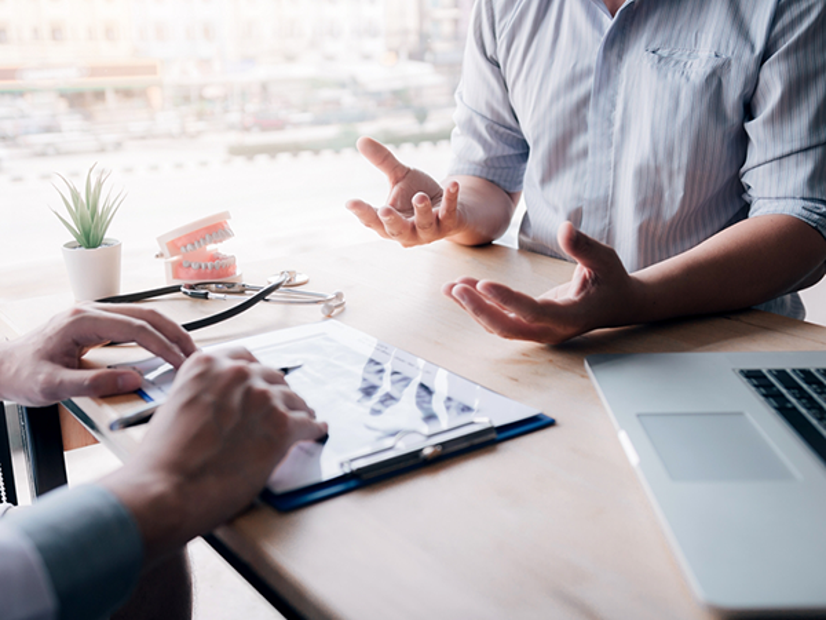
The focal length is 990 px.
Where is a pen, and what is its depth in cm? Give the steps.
Pixel: (153, 405)
Edge pixels: (109, 426), (302, 364)
Size in pixels = √((302 − 109)² + (426 − 364)²) = 203 px
Real size ≈ 15.3 cm
Depth = focal length × real size / size in pixels = 990 × 15.3 / 203 = 74.6 cm
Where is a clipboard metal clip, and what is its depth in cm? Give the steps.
Pixel: (420, 449)
Edge pixels: (343, 470), (494, 427)
Size in pixels = √((494 − 343)² + (470 − 427)²) = 157 px
Real size ≈ 11.0 cm
Depth = focal length × real size / size in pixels = 990 × 11.0 / 157 = 69.4 cm
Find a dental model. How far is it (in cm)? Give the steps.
Pixel: (198, 251)
Edge pixels: (159, 256), (234, 234)
Size in pixels = √((234 − 159)² + (256 − 234)²) = 78 px
Real size ≈ 8.3 cm
Depth = focal length × real size / size in pixels = 990 × 8.3 / 78 = 105.3 cm
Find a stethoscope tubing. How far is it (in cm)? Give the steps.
Pixel: (244, 305)
Edge pixels: (98, 302), (343, 296)
Size in pixels = √((343 − 98)² + (302 − 296)²) = 245 px
Real size ≈ 24.5 cm
Depth = focal length × real size / size in pixels = 990 × 24.5 / 245 = 99.0 cm
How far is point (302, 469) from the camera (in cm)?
68.3
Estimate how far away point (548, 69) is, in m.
1.18
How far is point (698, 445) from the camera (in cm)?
68.7
